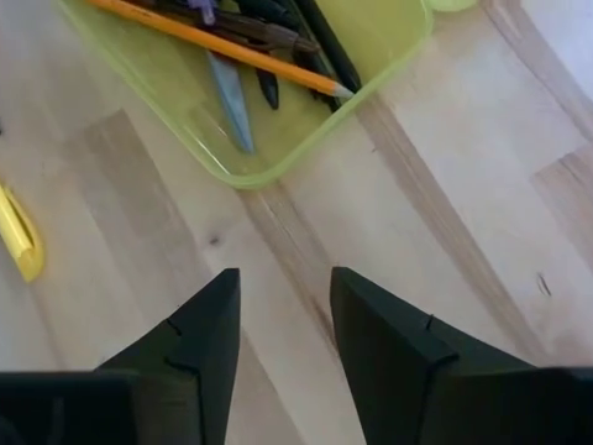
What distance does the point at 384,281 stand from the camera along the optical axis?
0.722 ft

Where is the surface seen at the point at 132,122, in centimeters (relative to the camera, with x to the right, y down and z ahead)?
(-9.4, -5.7, 22.3)

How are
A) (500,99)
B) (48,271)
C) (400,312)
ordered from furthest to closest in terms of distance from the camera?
(500,99) → (48,271) → (400,312)

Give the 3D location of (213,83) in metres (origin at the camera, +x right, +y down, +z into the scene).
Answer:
(-0.048, -0.080, 0.229)

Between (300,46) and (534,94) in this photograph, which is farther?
(534,94)

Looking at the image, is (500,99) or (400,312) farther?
(500,99)

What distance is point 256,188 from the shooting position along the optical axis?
0.222m

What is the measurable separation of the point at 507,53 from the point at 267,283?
192 millimetres

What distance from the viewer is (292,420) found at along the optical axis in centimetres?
20.6

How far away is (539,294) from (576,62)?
13.6cm

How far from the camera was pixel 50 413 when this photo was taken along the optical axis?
3.4cm

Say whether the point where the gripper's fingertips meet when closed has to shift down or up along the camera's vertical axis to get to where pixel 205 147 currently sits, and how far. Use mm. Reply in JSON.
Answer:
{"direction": "up", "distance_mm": 61}

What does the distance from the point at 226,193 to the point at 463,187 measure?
0.131 m

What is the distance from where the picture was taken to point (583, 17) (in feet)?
0.822

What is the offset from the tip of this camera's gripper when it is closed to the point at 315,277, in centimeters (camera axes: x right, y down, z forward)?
(1.0, 1.1, 10.8)

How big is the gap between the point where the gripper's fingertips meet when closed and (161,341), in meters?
0.050

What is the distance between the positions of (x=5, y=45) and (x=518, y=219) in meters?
0.314

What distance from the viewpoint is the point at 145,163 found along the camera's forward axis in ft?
0.723

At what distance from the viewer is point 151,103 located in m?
0.225

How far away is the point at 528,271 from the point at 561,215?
0.120 ft

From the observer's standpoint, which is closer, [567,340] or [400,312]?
[400,312]

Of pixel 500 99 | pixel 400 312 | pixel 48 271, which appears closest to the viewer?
pixel 400 312

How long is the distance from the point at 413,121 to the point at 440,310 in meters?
0.105

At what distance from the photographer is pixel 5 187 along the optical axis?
0.213m

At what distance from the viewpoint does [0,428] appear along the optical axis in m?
0.034

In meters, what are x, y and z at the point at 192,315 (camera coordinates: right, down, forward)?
(-0.020, 0.018, 0.075)

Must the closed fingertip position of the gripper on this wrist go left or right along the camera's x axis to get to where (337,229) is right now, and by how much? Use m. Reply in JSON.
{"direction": "right", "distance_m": 0.022}
